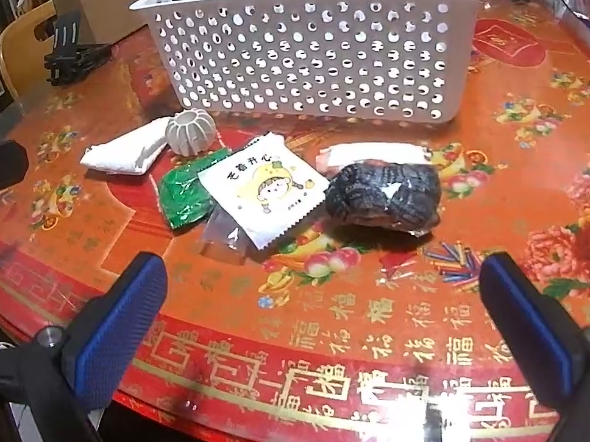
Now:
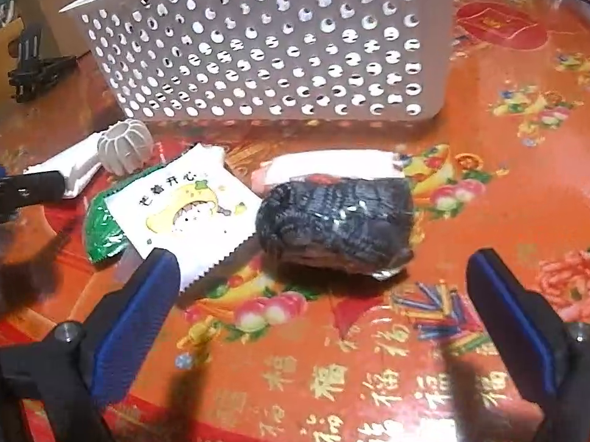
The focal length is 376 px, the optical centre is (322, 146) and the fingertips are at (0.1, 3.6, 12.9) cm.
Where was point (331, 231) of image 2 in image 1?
[387, 198]
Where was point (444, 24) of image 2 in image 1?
[464, 50]
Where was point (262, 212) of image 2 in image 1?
[334, 185]
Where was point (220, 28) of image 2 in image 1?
[288, 40]
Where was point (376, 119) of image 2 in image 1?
[404, 120]
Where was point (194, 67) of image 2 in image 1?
[259, 68]
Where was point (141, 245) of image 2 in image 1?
[233, 211]
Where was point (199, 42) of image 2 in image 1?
[267, 49]
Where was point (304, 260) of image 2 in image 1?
[363, 221]
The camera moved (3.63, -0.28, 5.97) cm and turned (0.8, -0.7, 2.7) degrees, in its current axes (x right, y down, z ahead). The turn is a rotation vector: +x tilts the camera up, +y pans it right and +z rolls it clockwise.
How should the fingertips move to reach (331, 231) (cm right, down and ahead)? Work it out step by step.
In image 1: (387, 198)
Lens distortion: small
Without the rotation = (387, 198) rotated by (-0.8, 0.7, -2.7) degrees = (394, 200)
Disparity in x = 394 - 331 = 63 px
Pixels from centre = 394 - 322 = 72 px
Depth = (focal length * move right - pixels from centre * move ahead) / disparity = (376 * 3.63 - 72 * 5.97) / 63 = (1364.88 - 429.84) / 63 = 935.04 / 63 = 14.8 cm
Right of the camera = (x - centre x) * depth / focal length = (331 - 322) * 14.8 / 376 = 0.4 cm
Down from the camera = (y - centre y) * depth / focal length = (231 - 146) * 14.8 / 376 = 3.3 cm
From the fingertips = (right, down, depth) - fingertips = (0.4, 3.3, 14.8) - (0.1, 3.6, 12.9) = (0.3, -0.3, 1.9) cm
Is that point where the fingertips would close? no
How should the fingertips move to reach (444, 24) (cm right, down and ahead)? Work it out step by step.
In image 1: (464, 50)
Lens distortion: large, but it mostly cancels out here
Without the rotation = (464, 50) rotated by (-0.8, 0.7, -2.7) degrees = (464, 48)
Disparity in y = 48 - 24 = 24 px
Pixels from centre = 48 - 146 = -98 px
Depth = (focal length * move down - pixels from centre * move ahead) / disparity = (376 * (-0.28) - (-98) * 5.97) / 24 = (-105.28 - (-585.06)) / 24 = 479.78 / 24 = 20.0 cm
Right of the camera: about 7.0 cm
Down from the camera: about -7.1 cm
From the fingertips = (right, down, depth) - fingertips = (7.0, -7.1, 20.0) - (0.1, 3.6, 12.9) = (6.9, -10.7, 7.1) cm
Is that point where the fingertips would close? no
